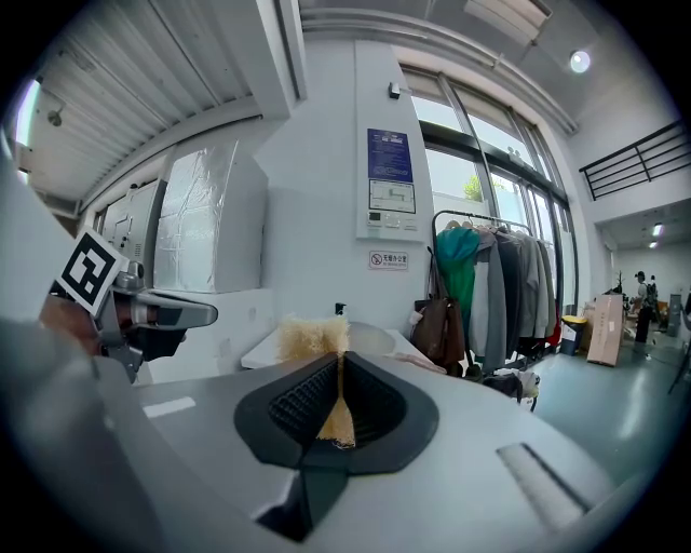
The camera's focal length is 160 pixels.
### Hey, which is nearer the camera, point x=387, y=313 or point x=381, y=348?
point x=381, y=348

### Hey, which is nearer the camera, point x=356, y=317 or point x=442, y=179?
point x=356, y=317

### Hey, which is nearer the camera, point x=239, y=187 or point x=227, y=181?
point x=227, y=181

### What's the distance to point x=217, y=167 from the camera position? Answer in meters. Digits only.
0.521

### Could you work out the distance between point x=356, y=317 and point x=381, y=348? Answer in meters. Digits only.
0.320

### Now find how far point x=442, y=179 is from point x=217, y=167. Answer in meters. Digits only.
1.794

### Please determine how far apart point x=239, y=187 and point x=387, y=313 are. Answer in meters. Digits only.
1.021

